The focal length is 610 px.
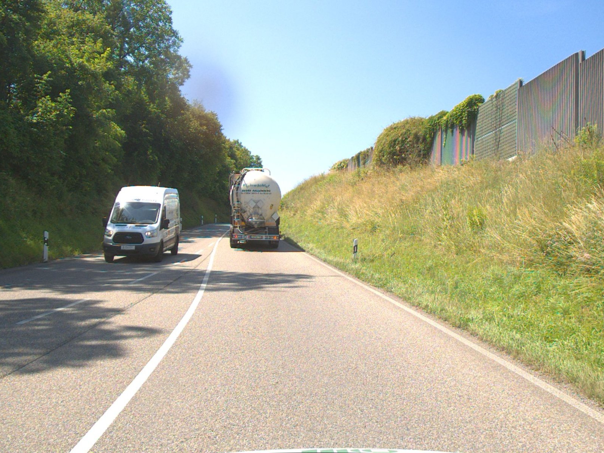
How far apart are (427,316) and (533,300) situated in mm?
2203

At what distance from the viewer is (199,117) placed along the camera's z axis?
71827 mm

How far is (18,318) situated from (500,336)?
299 inches

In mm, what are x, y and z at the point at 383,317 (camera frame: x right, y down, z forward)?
(1335, 1410, 9926)

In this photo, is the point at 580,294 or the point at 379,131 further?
the point at 379,131

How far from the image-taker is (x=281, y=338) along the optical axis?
8.23 m

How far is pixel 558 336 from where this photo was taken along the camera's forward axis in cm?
758

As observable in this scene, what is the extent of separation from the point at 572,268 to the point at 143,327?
24.8 feet

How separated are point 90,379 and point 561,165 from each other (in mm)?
14764

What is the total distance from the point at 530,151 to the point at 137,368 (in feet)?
61.3

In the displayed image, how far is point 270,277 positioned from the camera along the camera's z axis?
17.0 meters

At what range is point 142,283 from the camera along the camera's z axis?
1560 centimetres

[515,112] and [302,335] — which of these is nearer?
[302,335]

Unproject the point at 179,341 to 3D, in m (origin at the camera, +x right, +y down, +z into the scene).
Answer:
(-1.63, 1.45, 8.12)

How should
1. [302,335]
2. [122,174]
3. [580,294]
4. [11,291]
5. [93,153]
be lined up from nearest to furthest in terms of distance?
[302,335] < [580,294] < [11,291] < [93,153] < [122,174]

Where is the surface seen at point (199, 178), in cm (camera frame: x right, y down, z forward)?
(-1245, -560, 7481)

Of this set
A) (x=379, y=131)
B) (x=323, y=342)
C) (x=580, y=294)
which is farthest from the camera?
(x=379, y=131)

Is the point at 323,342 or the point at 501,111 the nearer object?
the point at 323,342

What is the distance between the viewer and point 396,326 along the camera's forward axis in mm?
9049

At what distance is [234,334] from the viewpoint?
27.8 ft

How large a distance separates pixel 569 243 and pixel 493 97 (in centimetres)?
1959

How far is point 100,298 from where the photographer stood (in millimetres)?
12556

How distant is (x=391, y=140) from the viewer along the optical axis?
41550 millimetres
